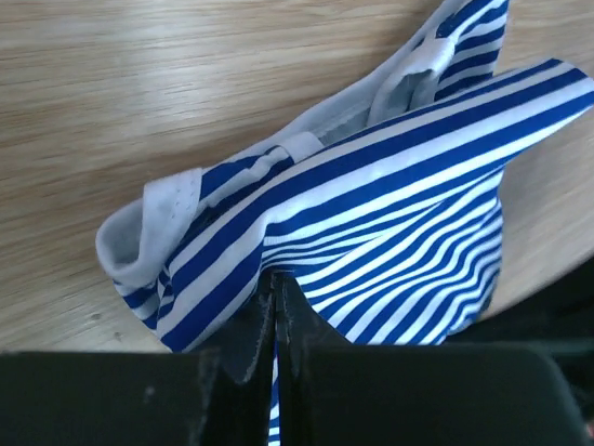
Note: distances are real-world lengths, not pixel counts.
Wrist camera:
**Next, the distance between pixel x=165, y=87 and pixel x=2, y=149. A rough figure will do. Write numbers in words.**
Four centimetres

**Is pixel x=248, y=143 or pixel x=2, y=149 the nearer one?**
Pixel x=2, y=149

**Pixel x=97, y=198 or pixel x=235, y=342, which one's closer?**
Pixel x=235, y=342

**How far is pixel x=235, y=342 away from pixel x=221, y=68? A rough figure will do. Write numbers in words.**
Seven centimetres

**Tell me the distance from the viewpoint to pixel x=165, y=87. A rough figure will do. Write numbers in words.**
Ten centimetres

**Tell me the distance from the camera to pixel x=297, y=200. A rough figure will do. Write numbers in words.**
Eleven centimetres

